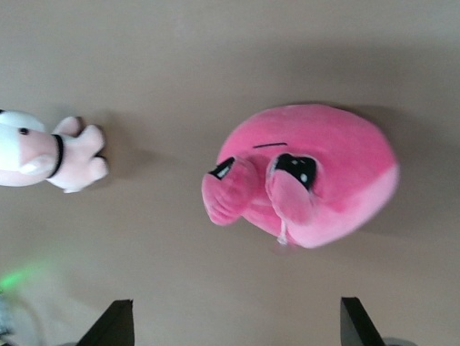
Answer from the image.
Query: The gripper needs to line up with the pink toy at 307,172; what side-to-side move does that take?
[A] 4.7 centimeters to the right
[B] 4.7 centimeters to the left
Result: [A]
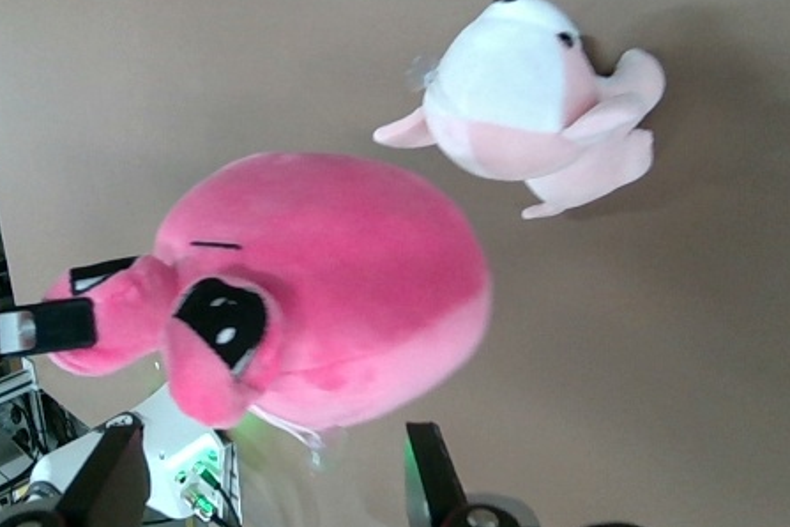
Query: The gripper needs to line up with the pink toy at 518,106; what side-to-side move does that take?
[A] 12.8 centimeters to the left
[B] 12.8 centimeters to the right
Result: [B]
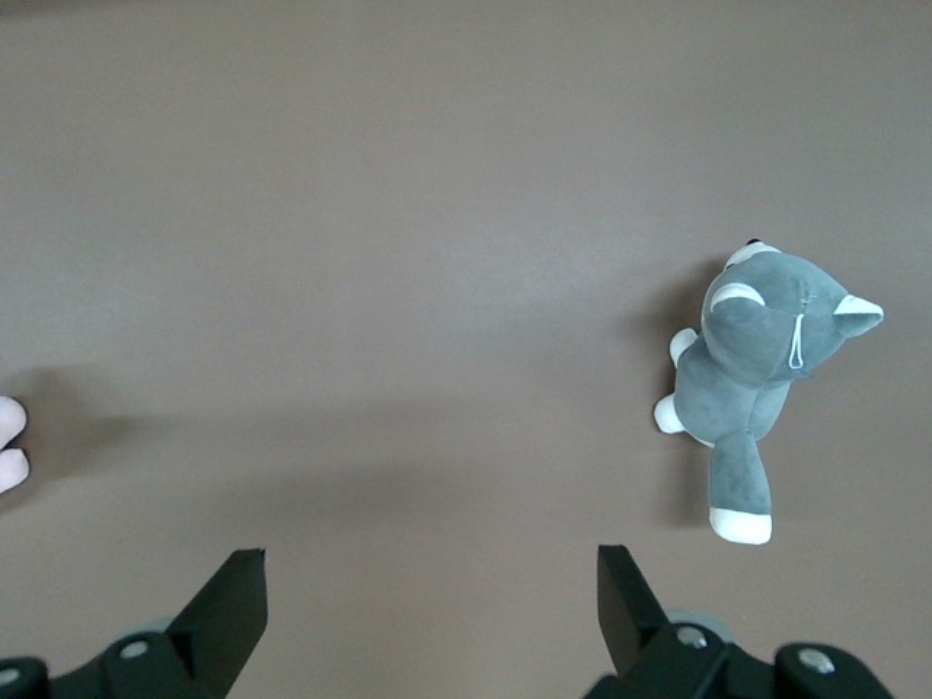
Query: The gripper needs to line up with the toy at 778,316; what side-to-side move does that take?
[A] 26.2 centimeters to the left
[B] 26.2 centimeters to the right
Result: [B]
